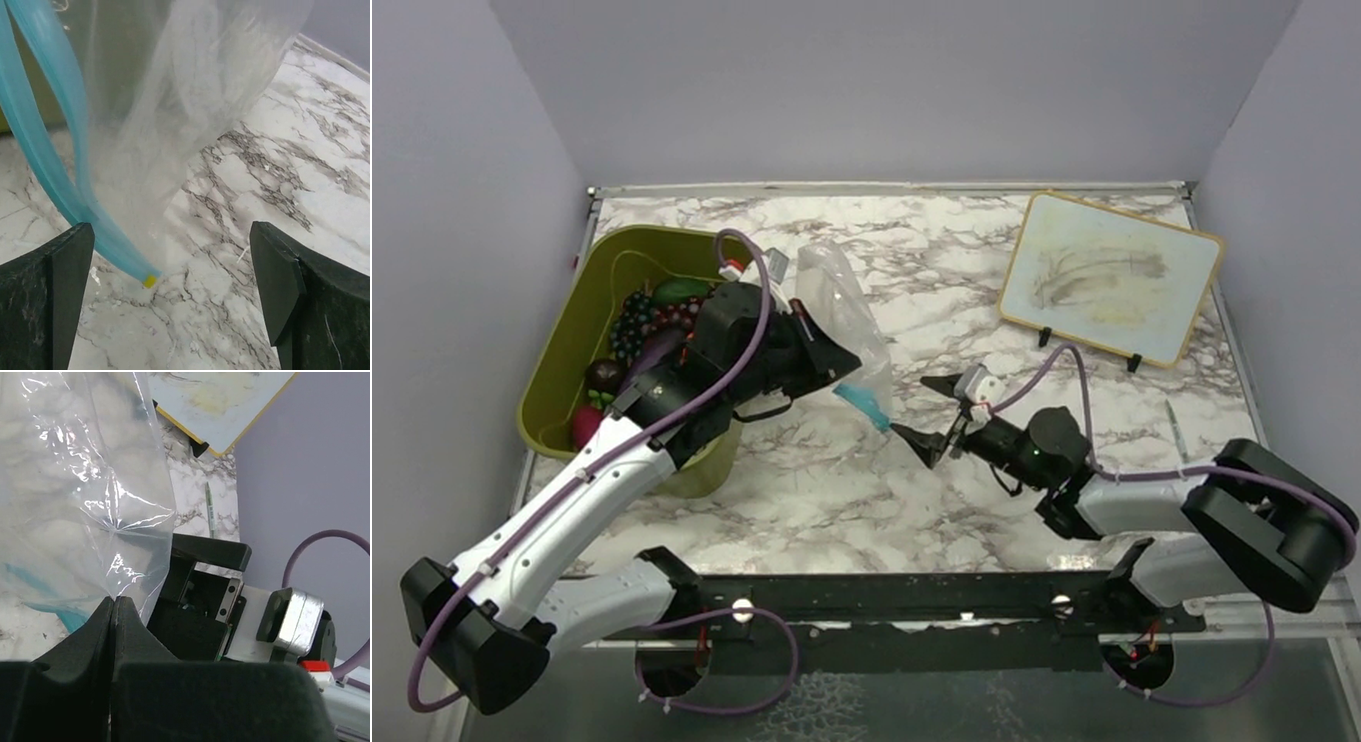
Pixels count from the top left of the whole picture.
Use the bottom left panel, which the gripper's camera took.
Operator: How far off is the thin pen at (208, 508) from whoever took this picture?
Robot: approx. 0.675 meters
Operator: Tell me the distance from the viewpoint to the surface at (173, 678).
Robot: approx. 0.033 meters
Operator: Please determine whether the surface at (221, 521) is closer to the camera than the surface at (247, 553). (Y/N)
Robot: N
